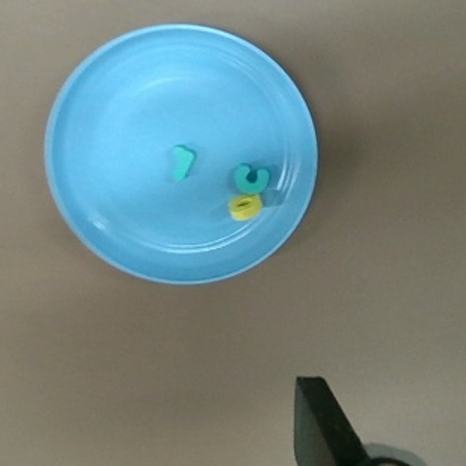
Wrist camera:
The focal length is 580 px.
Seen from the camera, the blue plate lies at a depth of four hundred twenty-seven millimetres.
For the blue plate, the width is one hundred ninety-seven millimetres.
